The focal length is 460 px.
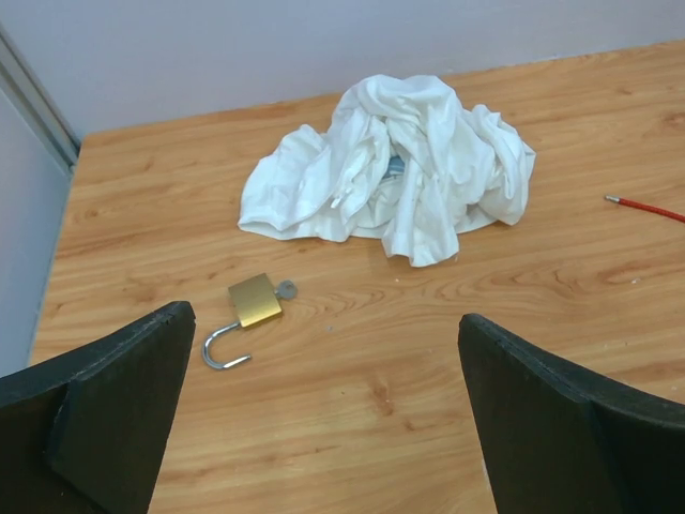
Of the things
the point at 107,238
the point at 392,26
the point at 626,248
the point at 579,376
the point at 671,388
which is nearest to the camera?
the point at 579,376

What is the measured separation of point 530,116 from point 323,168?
0.28m

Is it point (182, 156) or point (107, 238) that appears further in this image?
point (182, 156)

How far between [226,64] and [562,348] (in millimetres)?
494

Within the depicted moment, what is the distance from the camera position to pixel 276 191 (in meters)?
0.51

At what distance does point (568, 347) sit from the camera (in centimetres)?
40.6

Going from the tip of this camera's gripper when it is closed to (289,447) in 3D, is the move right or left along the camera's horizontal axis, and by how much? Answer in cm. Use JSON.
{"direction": "left", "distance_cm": 3.7}

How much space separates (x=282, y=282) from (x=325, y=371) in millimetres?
99

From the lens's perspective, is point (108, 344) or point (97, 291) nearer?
point (108, 344)

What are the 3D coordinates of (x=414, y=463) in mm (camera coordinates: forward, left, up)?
(358, -56, -160)

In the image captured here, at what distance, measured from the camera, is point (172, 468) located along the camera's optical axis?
1.198ft

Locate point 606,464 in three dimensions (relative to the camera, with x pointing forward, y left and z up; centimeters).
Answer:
(7.2, -4.1, -3.2)

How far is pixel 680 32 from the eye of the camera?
64.4cm

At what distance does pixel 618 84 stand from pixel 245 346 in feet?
1.86

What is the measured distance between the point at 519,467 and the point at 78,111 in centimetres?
66.3

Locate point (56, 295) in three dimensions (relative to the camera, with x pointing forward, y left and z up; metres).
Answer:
(0.467, 0.298, -0.040)

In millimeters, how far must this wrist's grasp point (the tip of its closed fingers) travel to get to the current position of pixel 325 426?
259

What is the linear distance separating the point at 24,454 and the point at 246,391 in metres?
0.34

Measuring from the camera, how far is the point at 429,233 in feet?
1.46

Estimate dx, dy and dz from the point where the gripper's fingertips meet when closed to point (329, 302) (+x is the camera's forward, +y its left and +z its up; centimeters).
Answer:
(29.6, 0.8, -2.4)

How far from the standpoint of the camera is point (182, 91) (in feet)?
1.94

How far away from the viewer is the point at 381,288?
17.71 inches

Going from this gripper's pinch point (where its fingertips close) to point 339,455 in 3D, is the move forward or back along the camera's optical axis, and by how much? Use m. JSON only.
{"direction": "forward", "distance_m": 0.216}

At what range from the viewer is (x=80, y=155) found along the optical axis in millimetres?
588

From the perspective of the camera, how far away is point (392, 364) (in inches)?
15.97

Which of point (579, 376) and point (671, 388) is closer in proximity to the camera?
point (579, 376)

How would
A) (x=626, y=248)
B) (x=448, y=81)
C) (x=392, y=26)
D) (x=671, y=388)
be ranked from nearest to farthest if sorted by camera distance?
(x=671, y=388) < (x=626, y=248) < (x=392, y=26) < (x=448, y=81)
